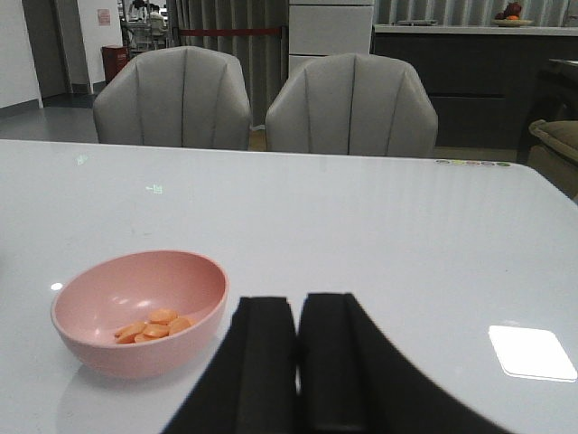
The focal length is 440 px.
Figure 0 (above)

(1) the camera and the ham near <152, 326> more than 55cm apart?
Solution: No.
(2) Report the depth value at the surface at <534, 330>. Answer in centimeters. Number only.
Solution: 41.9
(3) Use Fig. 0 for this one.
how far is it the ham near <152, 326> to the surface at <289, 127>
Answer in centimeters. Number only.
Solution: 95.3
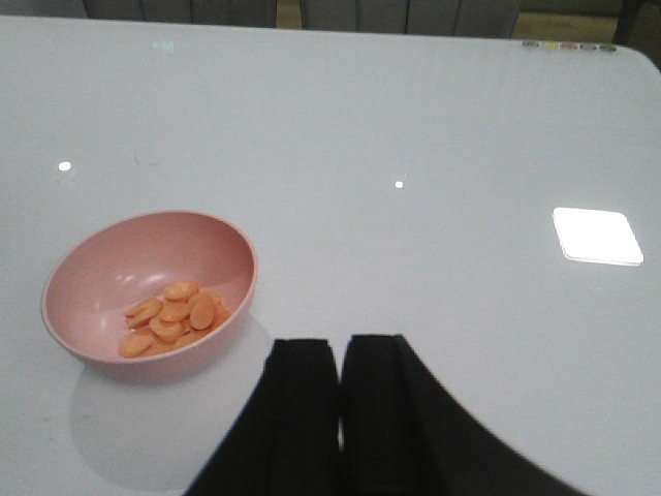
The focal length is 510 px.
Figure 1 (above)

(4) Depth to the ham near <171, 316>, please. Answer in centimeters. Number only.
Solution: 35.6
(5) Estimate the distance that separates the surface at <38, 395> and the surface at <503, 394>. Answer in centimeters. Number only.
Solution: 30.8
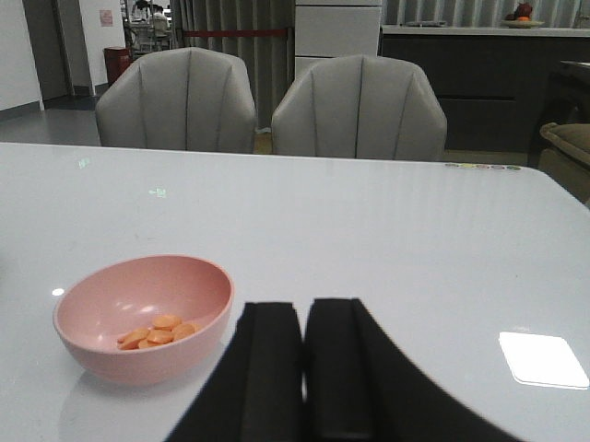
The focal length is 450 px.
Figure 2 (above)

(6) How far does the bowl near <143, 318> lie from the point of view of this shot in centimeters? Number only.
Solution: 41.2
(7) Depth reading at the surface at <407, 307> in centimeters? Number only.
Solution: 45.8
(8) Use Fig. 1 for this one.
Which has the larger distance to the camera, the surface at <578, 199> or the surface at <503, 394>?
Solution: surface at <578, 199>
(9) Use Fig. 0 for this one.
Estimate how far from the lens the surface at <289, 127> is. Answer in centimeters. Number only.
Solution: 126.8
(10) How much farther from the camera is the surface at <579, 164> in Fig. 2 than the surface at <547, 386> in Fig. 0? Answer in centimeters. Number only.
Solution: 101.2
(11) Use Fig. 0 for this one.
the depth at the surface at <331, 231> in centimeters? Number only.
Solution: 60.2
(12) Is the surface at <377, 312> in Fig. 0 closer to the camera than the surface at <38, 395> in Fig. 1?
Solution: No.
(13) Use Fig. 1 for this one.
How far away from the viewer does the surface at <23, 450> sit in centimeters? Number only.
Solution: 31.0
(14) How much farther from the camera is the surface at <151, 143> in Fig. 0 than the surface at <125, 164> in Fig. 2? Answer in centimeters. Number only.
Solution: 55.3
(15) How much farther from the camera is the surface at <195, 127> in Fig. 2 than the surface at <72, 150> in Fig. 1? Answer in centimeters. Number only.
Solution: 85.9
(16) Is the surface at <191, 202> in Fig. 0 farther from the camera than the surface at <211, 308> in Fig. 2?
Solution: Yes.
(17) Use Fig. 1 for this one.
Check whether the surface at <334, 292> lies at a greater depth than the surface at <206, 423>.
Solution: Yes.
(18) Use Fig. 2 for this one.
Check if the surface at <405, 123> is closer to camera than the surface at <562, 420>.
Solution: No.
